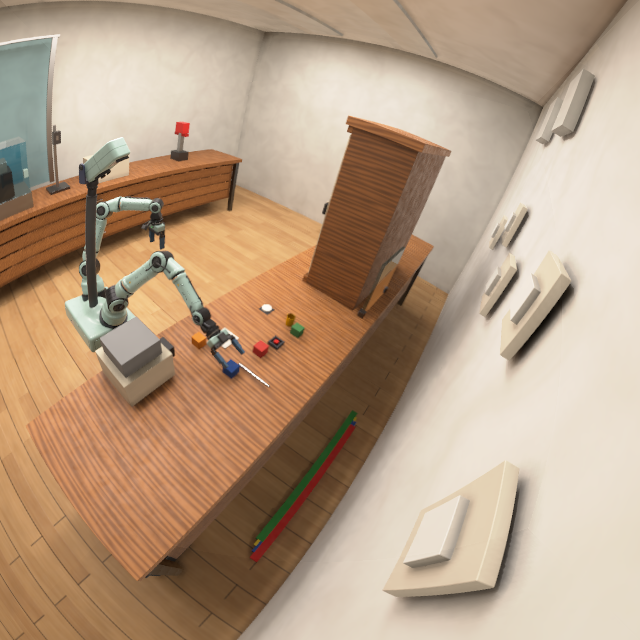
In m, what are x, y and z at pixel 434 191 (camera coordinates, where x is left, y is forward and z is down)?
(-1.537, 3.696, -1.725)

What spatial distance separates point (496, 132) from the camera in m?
2.873

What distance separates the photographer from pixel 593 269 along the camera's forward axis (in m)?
0.421

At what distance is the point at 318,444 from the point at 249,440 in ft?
3.515

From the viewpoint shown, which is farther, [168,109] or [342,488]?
[168,109]

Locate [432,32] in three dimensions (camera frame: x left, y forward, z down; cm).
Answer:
(-104.4, 183.0, -266.7)

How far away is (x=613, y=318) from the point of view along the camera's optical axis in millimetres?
305

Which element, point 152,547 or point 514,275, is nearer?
point 152,547

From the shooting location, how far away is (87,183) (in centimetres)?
91.3

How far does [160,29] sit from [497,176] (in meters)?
4.736

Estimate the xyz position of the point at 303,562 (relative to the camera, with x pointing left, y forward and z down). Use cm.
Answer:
(9.0, 131.1, 131.8)

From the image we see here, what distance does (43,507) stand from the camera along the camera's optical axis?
1.082m

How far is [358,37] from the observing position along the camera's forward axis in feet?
9.362

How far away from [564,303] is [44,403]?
2818 millimetres

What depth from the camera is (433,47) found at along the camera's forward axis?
7.451ft

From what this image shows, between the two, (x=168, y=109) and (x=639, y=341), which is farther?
(x=168, y=109)

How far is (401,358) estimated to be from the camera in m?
2.970

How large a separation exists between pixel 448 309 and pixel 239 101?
4.689 metres

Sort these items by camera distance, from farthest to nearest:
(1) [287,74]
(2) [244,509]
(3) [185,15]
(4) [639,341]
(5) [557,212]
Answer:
(1) [287,74], (3) [185,15], (2) [244,509], (5) [557,212], (4) [639,341]

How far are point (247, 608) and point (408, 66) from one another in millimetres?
5458

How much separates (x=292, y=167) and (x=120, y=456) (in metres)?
4.791

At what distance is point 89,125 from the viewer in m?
2.457

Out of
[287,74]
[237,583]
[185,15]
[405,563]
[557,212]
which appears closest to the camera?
[405,563]
